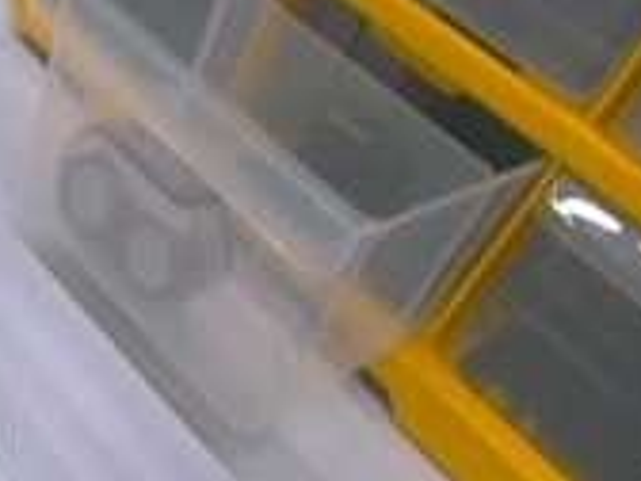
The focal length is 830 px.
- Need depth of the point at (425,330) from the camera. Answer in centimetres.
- 29.4 centimetres.
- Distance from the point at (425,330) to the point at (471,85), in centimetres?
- 8.5 centimetres.
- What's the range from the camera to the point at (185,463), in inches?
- 9.4 inches.
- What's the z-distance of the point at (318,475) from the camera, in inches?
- 10.2 inches.
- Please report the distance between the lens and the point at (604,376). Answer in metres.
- 0.259 metres.
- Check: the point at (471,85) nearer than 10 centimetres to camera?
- No.
